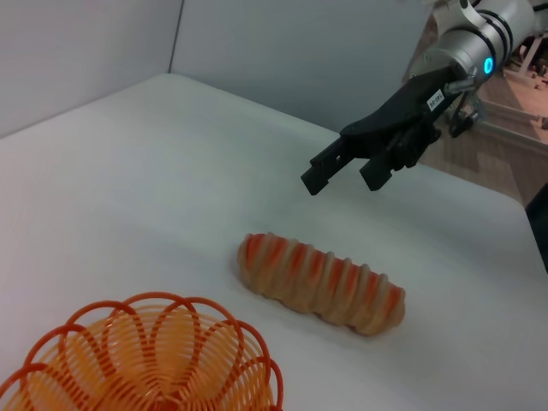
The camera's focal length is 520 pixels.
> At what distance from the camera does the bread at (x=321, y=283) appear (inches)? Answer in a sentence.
The bread at (x=321, y=283) is at a depth of 15.8 in.
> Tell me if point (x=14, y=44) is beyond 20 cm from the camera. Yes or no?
Yes
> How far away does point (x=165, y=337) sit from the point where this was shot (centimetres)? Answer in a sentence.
Point (x=165, y=337) is at a depth of 31.6 cm.
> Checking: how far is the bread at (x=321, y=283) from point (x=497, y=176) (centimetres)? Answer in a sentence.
In the real scene, the bread at (x=321, y=283) and point (x=497, y=176) are separated by 293.5 cm, point to point.
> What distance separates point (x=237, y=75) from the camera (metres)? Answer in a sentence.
Along the camera's viewing axis, point (x=237, y=75) is 0.830 m out.
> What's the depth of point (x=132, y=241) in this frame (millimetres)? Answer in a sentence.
From the viewpoint of this photo, point (x=132, y=241) is 428 mm away.
